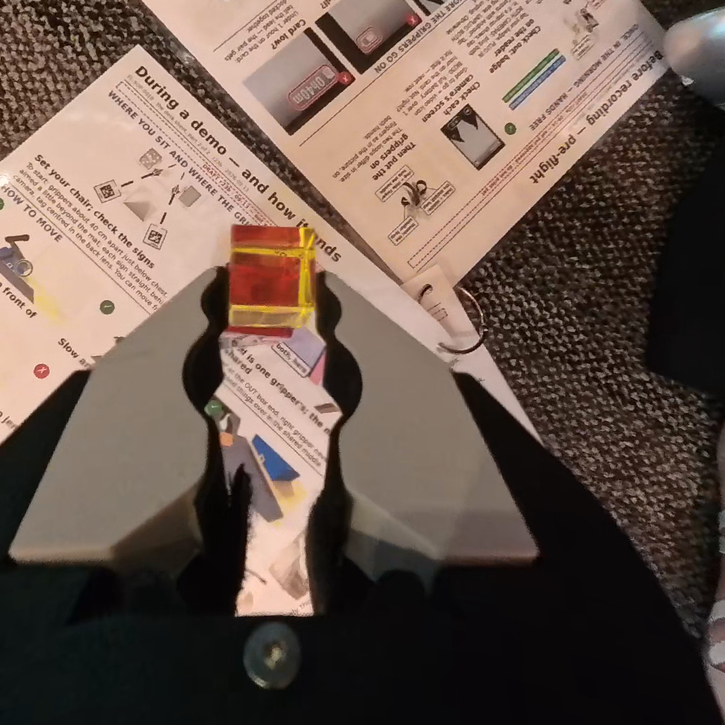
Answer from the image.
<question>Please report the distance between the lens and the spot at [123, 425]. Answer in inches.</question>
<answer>around 3.0 inches</answer>
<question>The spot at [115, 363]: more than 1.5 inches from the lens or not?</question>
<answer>yes</answer>
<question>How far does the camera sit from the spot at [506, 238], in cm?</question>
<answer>around 34.3 centimeters</answer>
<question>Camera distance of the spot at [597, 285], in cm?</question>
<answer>around 36.4 centimeters</answer>
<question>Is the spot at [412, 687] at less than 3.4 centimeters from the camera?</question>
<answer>no</answer>
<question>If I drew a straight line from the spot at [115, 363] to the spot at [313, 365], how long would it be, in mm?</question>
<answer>around 209 millimeters</answer>
